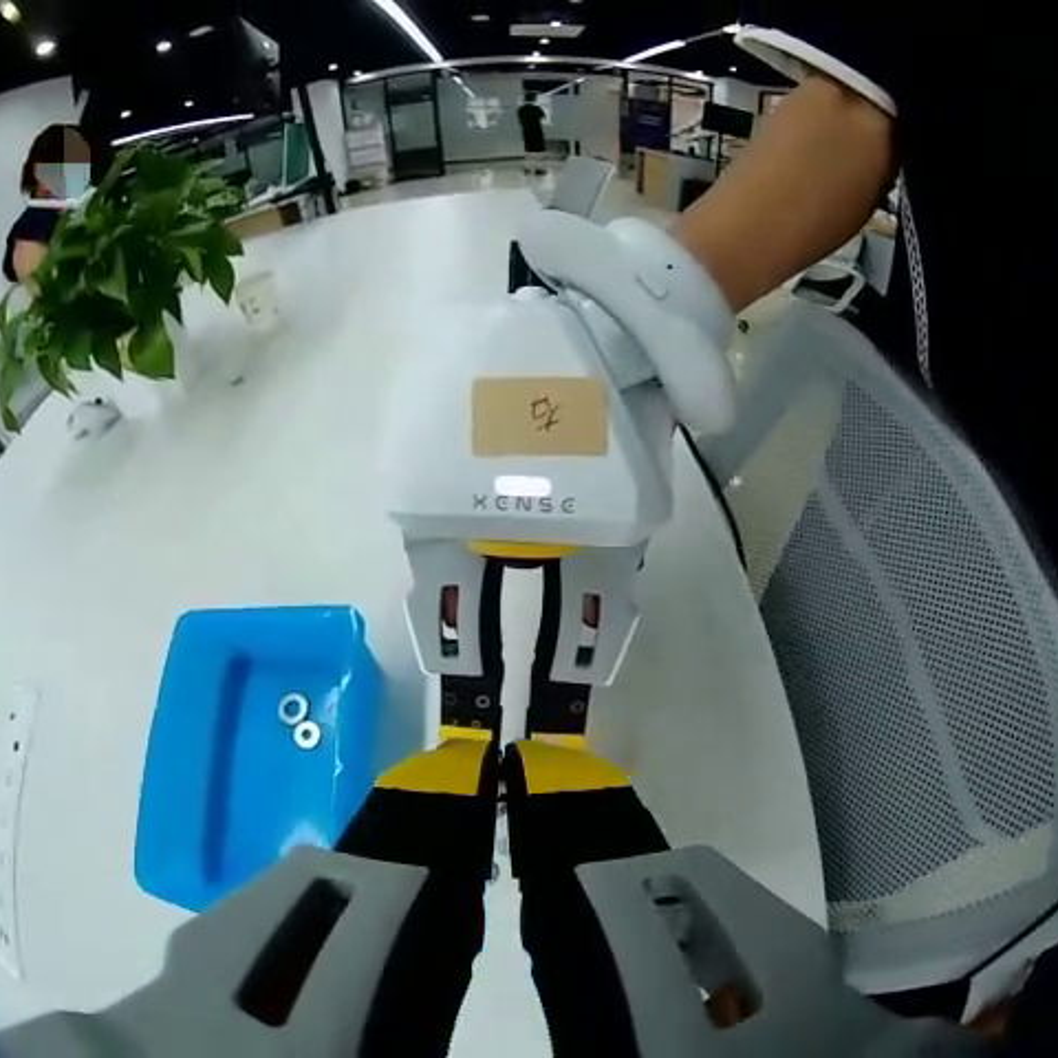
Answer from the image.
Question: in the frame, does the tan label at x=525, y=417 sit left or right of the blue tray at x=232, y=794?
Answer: Right.

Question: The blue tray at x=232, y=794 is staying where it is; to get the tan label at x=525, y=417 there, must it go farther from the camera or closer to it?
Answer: Farther.

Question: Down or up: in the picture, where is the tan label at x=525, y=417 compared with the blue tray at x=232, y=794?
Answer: Up.

